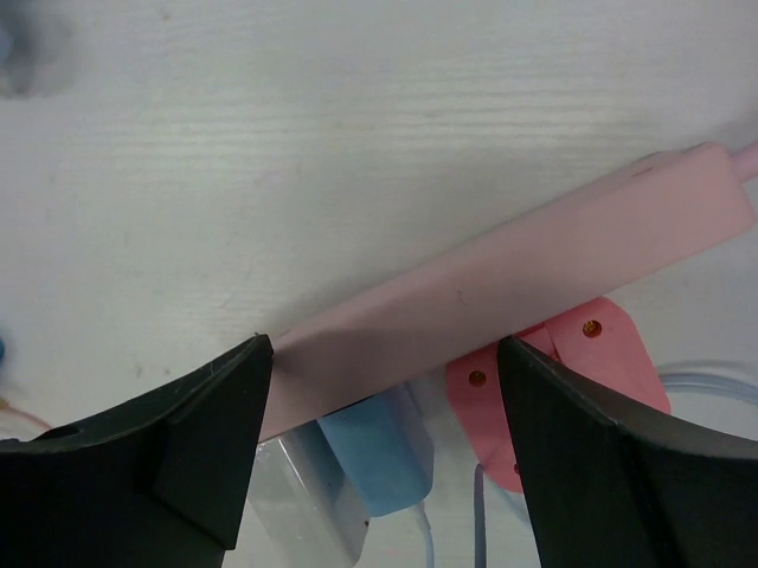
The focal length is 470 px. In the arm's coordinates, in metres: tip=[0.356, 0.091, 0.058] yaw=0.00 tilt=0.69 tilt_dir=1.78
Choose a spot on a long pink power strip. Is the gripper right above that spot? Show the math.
Long pink power strip: at (675, 204)
Spot straight below the gripper: (384, 347)
Error right in the picture ≈ 0.083 m
Error up in the picture ≈ 0.045 m
Picture right, in the arm's axes = (cos(yaw), sin(yaw)) = (cos(0.00), sin(0.00)) = (1.000, 0.000)
Picture up, in the arm's axes = (-sin(yaw), cos(yaw)) = (0.000, 1.000)
Move = error right × picture right + error up × picture up = 0.083 × (1.000, 0.000) + 0.045 × (0.000, 1.000) = (0.083, 0.045) m
New position = tip + move = (0.356, 0.091) + (0.083, 0.045) = (0.439, 0.136) m
Length of the move = √(0.083² + 0.045²) = 0.094 m
Lined up (within 0.02 m)? 0.094 ≥ 0.02, so no
